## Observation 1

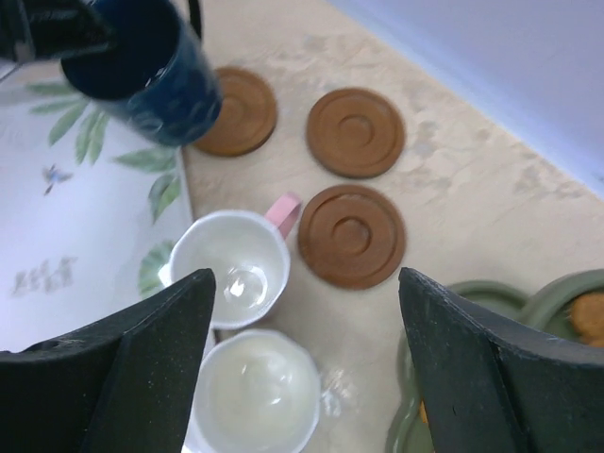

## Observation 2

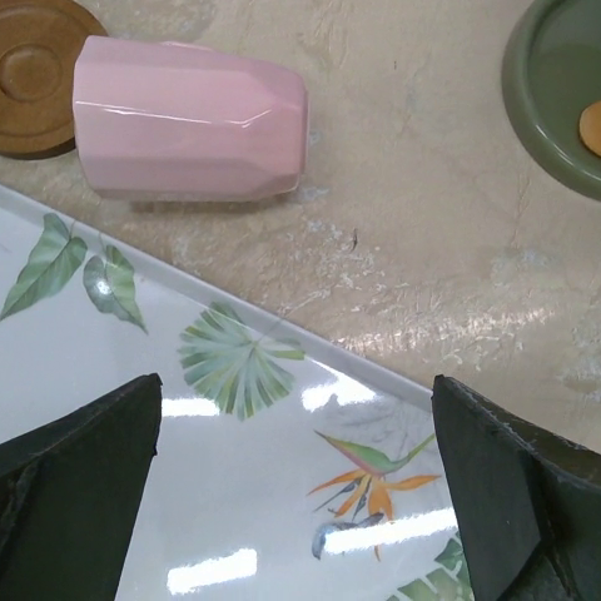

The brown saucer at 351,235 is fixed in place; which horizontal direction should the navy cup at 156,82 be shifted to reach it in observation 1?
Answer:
right
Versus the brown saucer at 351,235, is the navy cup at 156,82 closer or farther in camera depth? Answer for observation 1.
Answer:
closer
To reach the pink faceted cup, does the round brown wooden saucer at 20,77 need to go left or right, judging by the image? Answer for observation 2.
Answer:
right
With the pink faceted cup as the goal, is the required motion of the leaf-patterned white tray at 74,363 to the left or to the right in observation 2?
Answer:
right
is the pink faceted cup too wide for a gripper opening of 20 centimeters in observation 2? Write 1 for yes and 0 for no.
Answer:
0
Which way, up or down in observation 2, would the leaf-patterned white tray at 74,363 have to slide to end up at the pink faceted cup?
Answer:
up
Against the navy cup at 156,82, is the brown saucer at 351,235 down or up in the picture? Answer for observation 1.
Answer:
down
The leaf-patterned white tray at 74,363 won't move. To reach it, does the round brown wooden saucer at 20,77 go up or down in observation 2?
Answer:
down
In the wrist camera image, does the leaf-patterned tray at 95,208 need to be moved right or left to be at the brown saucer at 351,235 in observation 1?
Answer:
right
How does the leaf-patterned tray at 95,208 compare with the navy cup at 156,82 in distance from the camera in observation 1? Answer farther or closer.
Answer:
farther
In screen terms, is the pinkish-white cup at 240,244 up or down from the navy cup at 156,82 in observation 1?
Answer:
down
